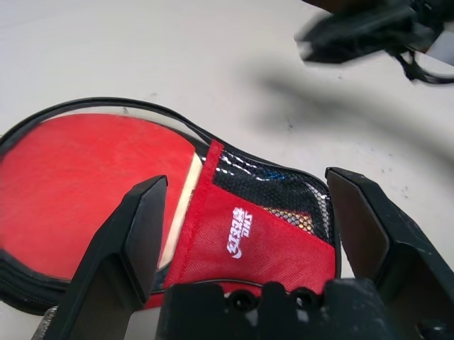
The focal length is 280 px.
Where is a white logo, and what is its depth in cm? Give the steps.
Position in the image: (238, 228)
Endpoints: (230, 231), (248, 235)
Size in pixels = √((248 − 230)² + (235 − 231)²) = 18 px
Actual size ≈ 1.5 cm
Depth = focal length × actual size / size in pixels = 280 × 1.5 / 18 = 23.3 cm
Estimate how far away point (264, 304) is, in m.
0.061
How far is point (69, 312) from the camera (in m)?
0.061
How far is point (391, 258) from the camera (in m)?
0.075
